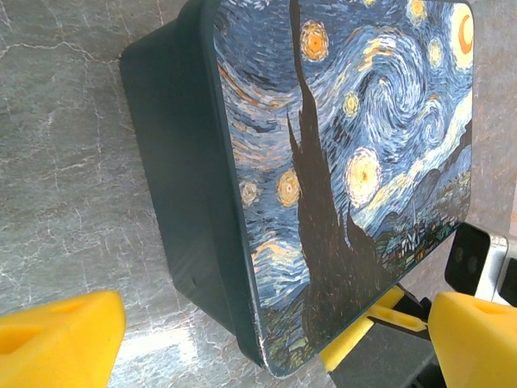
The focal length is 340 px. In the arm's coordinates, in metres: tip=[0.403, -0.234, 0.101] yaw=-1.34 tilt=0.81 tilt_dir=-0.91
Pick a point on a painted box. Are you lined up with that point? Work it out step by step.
Painted box: pixel (345, 146)
Spot straight below the gripper: (245, 290)
Gap right in the image ≈ 0.045 m
Gap up in the image ≈ 0.043 m
Image right, in the arm's axes = (cos(yaw), sin(yaw)) = (cos(-1.34), sin(-1.34)) = (0.229, -0.973)
Image up, in the arm's axes = (-sin(yaw), cos(yaw)) = (0.973, 0.229)
Move = gap right × image right + gap up × image up = 0.045 × (0.229, -0.973) + 0.043 × (0.973, 0.229) = (0.052, -0.034) m
Target = tip + move = (0.403, -0.234) + (0.052, -0.034) = (0.455, -0.268) m
Distance to move = √(0.052² + (-0.034)²) = 0.062 m
Lined up (within 0.02 m)? 0.062 ≥ 0.02, so no
